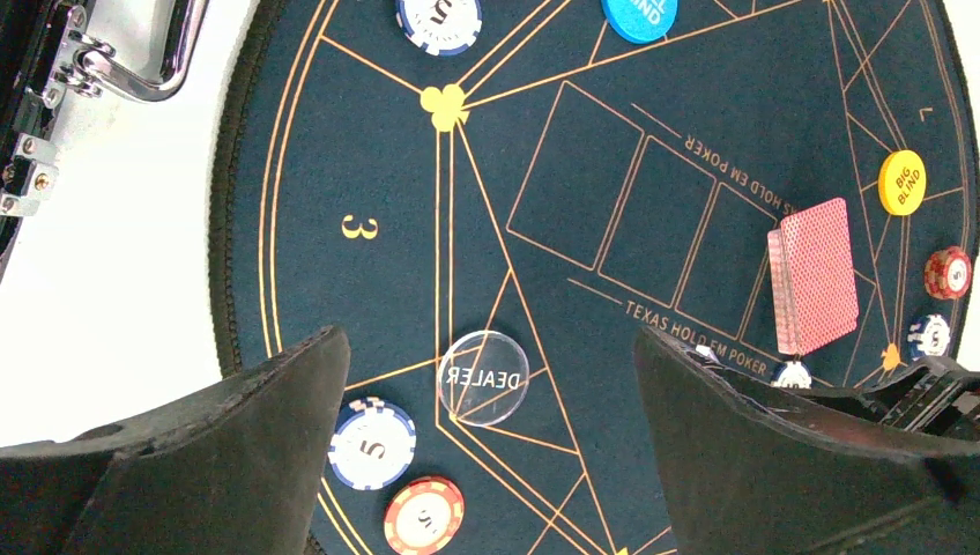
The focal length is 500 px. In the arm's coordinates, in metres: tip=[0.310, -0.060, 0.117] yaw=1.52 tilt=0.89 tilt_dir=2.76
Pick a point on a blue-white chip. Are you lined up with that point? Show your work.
Blue-white chip: pixel (440, 23)
Going straight down, the gripper lands at: (406, 303)
Error right in the picture ≈ 0.014 m
Error up in the picture ≈ 0.132 m
Picture right, in the arm's axes = (cos(yaw), sin(yaw)) = (cos(1.52), sin(1.52)) = (0.051, 0.999)
Picture up, in the arm's axes = (-sin(yaw), cos(yaw)) = (-0.999, 0.051)
Move = error right * picture right + error up * picture up = 0.014 * (0.051, 0.999) + 0.132 * (-0.999, 0.051) = (-0.131, 0.021) m
Goal = tip + move = (0.310, -0.060) + (-0.131, 0.021) = (0.179, -0.039) m
Length of the move = sqrt((-0.131)^2 + 0.021^2) = 0.133 m
Lined up (within 0.02 m)? 0.133 >= 0.02, so no
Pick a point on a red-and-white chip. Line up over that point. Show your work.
Red-and-white chip: pixel (423, 517)
Going straight down, the gripper lands at: (406, 303)
Error right in the picture ≈ 0.007 m
Error up in the picture ≈ -0.110 m
Picture right, in the arm's axes = (cos(yaw), sin(yaw)) = (cos(1.52), sin(1.52)) = (0.051, 0.999)
Picture up, in the arm's axes = (-sin(yaw), cos(yaw)) = (-0.999, 0.051)
Move = error right * picture right + error up * picture up = 0.007 * (0.051, 0.999) + (-0.110) * (-0.999, 0.051) = (0.110, 0.001) m
Goal = tip + move = (0.310, -0.060) + (0.110, 0.001) = (0.420, -0.059) m
Length of the move = sqrt(0.110^2 + 0.001^2) = 0.110 m
Lined up to begin with (within 0.02 m)? 0.110 >= 0.02, so no
